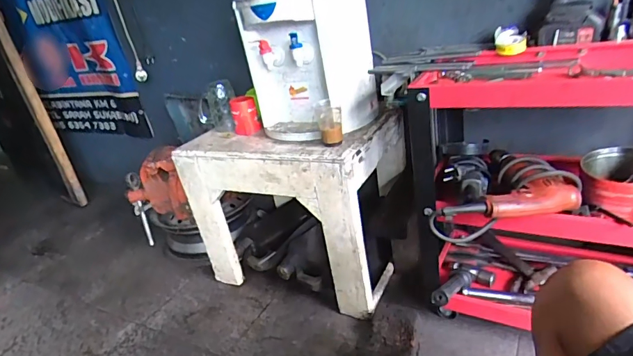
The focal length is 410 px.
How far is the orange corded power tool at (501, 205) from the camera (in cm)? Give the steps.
Edge pixels: (438, 210), (581, 194)
Physical size across the view: about 23.8 cm
Size in pixels = sqrt((581 - 438)^2 + (210 - 194)^2) = 144 px
Depth = focal length * physical size / size in pixels = 410 * 23.8 / 144 = 67.8 cm
